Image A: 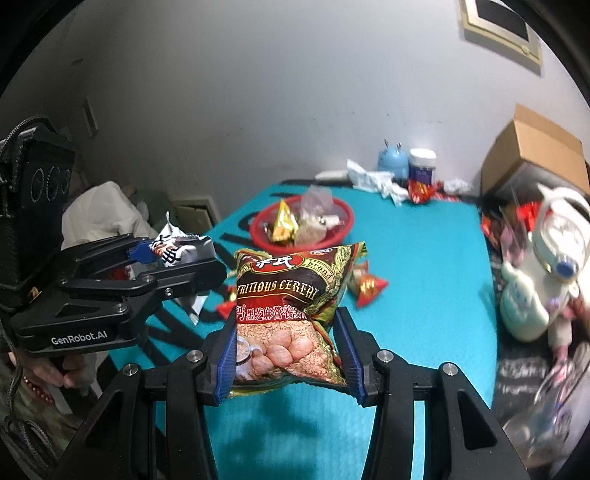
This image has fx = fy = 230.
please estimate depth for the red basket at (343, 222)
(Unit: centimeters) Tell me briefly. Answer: Roughly 37.1 cm.
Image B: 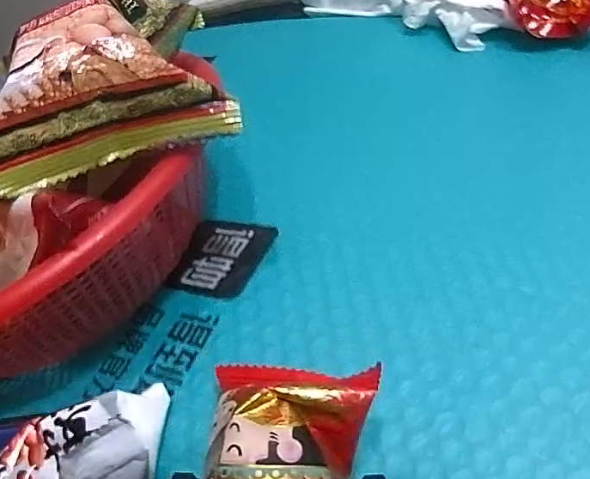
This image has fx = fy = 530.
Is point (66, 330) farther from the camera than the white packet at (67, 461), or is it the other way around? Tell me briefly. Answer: Looks like point (66, 330).
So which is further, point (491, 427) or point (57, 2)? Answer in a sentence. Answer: It's point (57, 2).
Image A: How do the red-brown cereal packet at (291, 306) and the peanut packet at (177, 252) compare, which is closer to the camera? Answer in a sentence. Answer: It's the red-brown cereal packet.
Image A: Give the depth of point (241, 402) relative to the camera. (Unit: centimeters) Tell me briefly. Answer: Maybe 21.5 cm.
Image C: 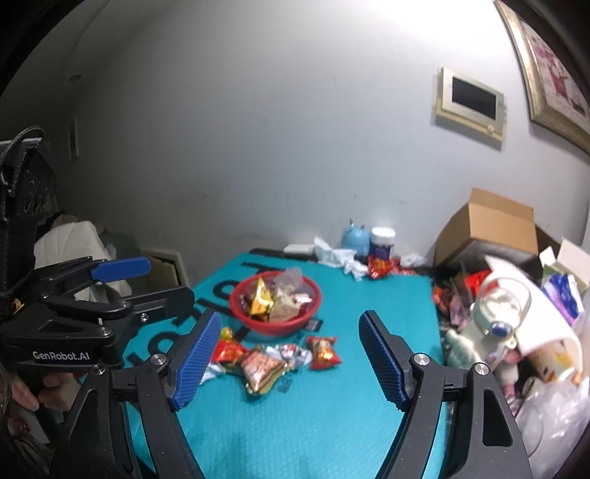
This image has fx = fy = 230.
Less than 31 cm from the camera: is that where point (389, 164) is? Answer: No
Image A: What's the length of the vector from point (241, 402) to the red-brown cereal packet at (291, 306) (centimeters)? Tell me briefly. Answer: Best guess: 20.0 cm.
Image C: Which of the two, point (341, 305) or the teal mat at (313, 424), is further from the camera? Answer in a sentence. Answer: Point (341, 305) is farther.
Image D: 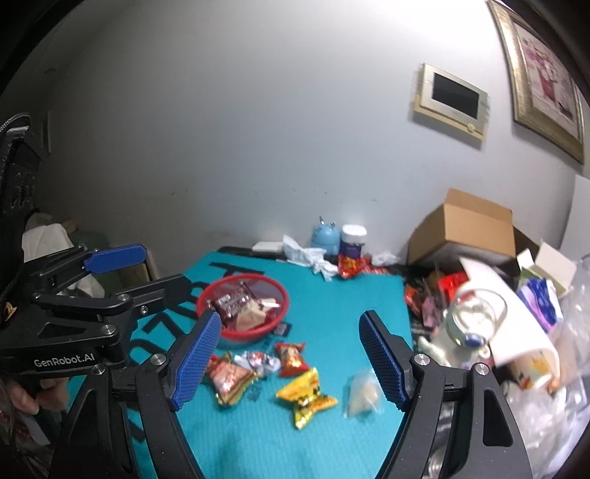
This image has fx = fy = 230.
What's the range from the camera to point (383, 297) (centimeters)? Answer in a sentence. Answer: That's 48.9 cm.
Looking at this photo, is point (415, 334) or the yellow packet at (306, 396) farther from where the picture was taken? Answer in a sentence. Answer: My answer is point (415, 334).
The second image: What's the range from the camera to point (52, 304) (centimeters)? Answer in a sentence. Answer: The depth is 14.0 cm.
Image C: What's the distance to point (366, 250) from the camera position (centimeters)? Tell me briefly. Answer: Looks like 61.6 cm.
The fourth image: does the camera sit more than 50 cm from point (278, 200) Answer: Yes
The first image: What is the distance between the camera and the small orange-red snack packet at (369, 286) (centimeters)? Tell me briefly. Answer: Estimated at 27.7 cm.
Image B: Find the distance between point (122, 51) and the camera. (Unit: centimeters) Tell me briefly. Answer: 13.1 cm.
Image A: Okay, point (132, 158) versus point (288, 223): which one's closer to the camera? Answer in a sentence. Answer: Point (288, 223) is the nearer one.
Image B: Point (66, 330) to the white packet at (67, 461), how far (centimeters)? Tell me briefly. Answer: Looks like 4.7 cm.
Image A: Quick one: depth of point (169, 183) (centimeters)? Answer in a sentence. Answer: The camera is 111.7 cm from point (169, 183).
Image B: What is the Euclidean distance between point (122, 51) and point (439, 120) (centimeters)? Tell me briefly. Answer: About 15.1 cm, straight-line.
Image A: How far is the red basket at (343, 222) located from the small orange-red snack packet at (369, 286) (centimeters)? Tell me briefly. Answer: roughly 13.4 cm
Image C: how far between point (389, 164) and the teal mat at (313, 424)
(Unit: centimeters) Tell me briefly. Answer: approx 62.0 cm
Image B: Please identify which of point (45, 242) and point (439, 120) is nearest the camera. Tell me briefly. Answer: Closer: point (45, 242)
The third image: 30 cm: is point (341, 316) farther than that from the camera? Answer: Yes
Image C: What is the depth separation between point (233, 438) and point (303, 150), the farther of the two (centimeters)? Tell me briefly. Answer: 40.4 cm farther.
